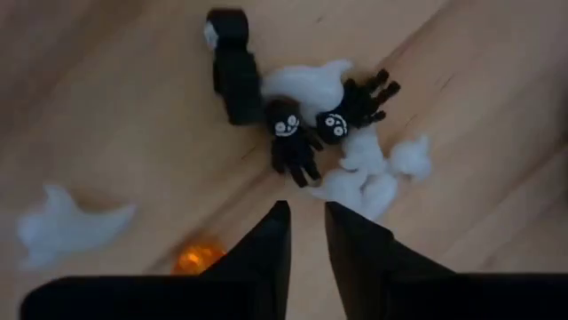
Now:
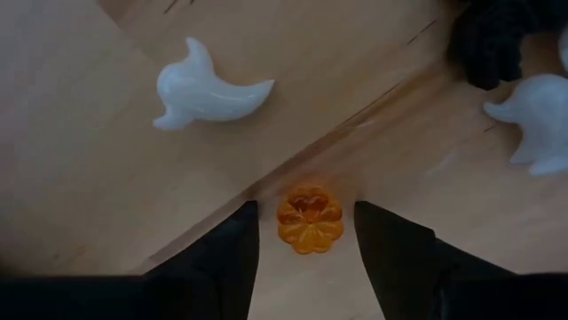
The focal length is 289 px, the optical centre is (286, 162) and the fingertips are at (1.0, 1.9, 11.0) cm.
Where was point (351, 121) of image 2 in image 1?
[211, 217]
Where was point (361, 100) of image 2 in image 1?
[215, 201]
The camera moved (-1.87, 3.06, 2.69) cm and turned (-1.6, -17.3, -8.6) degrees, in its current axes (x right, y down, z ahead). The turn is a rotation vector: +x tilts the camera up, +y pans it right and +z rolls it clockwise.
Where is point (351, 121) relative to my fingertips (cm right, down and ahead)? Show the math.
In image 1: (211, 217)
Lens distortion: small
Without the rotation = (211, 217) rotated by (1.6, 17.3, 8.6) degrees = (293, 202)
Shift in y = 202 - 121 = 81 px
Pixels from centre = 202 - 162 = 40 px
Depth = (focal length * move down - pixels from centre * move ahead) / shift = (289 * 3.06 - 40 * 2.69) / 81 = (884.34 - 107.6) / 81 = 776.74 / 81 = 9.6 cm
Right of the camera = (x - centre x) * depth / focal length = (351 - 286) * 9.6 / 289 = 2.2 cm
Down from the camera = (y - centre y) * depth / focal length = (121 - 162) * 9.6 / 289 = -1.4 cm
Offset = (right, down, depth) - fingertips = (2.2, -1.4, 9.6) - (1.0, 1.9, 11.0) = (1.2, -3.3, -1.4) cm
If I closed now, would that point be between the fingertips? no
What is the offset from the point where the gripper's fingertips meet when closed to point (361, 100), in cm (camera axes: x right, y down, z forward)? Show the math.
In image 1: (215, 201)
Lens distortion: small
Without the rotation = (215, 201) rotated by (1.6, 17.3, 8.6) degrees = (299, 188)
Shift in y = 188 - 100 = 88 px
Pixels from centre = 188 - 162 = 26 px
Depth = (focal length * move down - pixels from centre * move ahead) / shift = (289 * 3.06 - 26 * 2.69) / 88 = (884.34 - 69.94) / 88 = 814.4 / 88 = 9.3 cm
Right of the camera = (x - centre x) * depth / focal length = (361 - 286) * 9.3 / 289 = 2.4 cm
Down from the camera = (y - centre y) * depth / focal length = (100 - 162) * 9.3 / 289 = -2.0 cm
Offset = (right, down, depth) - fingertips = (2.4, -2.0, 9.3) - (1.0, 1.9, 11.0) = (1.4, -3.9, -1.7) cm
If I closed now, would that point be between the fingertips? no
